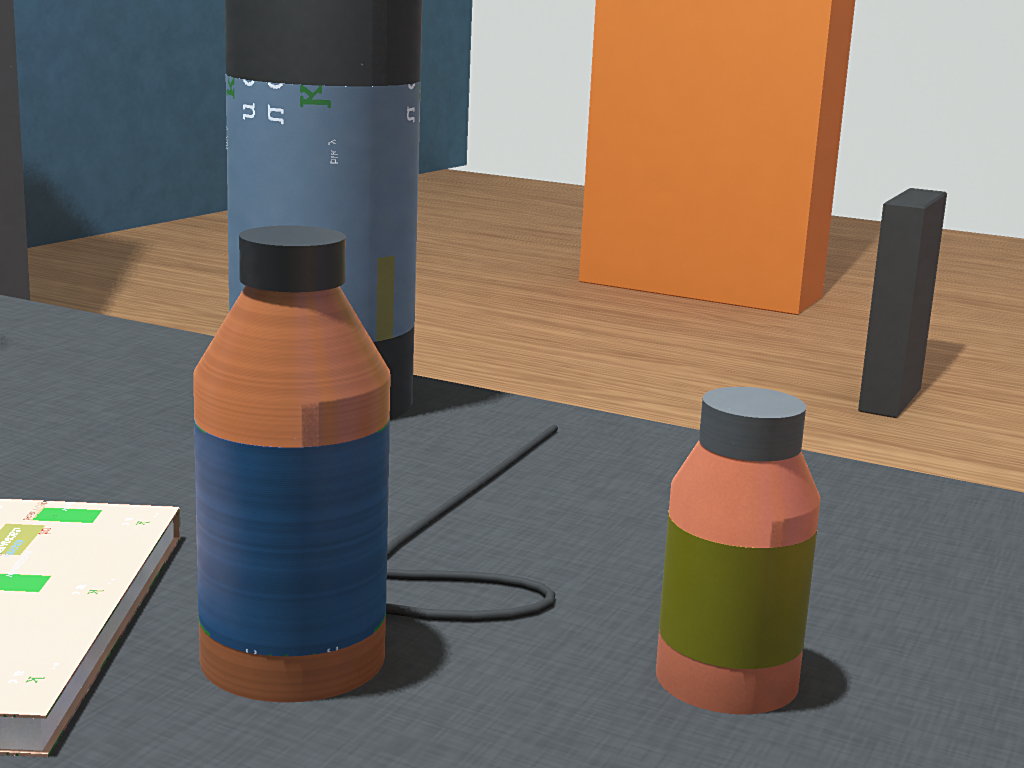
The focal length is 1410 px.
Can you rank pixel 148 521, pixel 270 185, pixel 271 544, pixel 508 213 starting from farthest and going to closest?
1. pixel 508 213
2. pixel 270 185
3. pixel 148 521
4. pixel 271 544

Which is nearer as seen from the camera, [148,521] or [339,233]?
[339,233]

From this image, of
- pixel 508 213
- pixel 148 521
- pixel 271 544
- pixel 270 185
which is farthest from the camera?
pixel 508 213

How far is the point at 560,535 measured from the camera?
21.23 inches

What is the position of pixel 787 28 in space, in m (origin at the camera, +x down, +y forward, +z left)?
(-0.848, 3.352, -0.657)

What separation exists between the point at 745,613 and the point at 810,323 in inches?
122.53

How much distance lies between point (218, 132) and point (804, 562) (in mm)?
4241

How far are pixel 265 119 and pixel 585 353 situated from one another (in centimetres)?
249.3

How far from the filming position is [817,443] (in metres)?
2.57

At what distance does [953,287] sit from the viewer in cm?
391.1

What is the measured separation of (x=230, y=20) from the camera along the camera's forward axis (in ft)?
2.01

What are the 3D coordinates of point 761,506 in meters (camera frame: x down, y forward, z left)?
(0.035, 0.399, -0.071)

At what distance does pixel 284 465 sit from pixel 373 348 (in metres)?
0.04

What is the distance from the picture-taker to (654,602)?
486 millimetres

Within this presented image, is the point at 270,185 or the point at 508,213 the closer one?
the point at 270,185

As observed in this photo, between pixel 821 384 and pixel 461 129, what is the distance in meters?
3.04

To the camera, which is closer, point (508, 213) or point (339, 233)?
point (339, 233)

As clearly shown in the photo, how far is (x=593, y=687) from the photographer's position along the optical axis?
428mm

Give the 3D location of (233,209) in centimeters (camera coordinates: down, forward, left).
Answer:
(-7.9, 63.7, 12.6)

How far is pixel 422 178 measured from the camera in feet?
17.60

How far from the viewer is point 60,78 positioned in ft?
12.65

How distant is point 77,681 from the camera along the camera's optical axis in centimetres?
40.8

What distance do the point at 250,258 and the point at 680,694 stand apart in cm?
18.1
